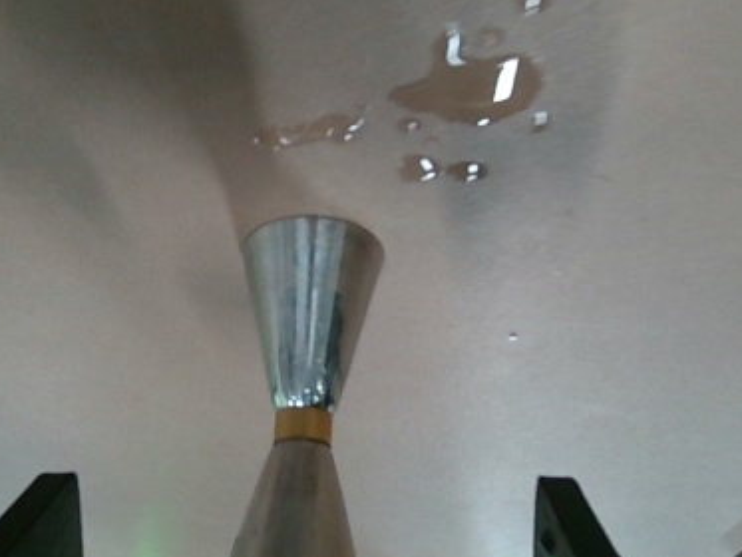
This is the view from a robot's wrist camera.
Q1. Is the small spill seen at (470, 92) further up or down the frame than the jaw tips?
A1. up

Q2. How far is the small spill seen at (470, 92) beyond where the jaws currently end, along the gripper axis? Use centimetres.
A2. 0.9 cm

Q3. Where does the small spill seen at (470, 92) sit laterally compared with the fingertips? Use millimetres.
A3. right by 35 mm

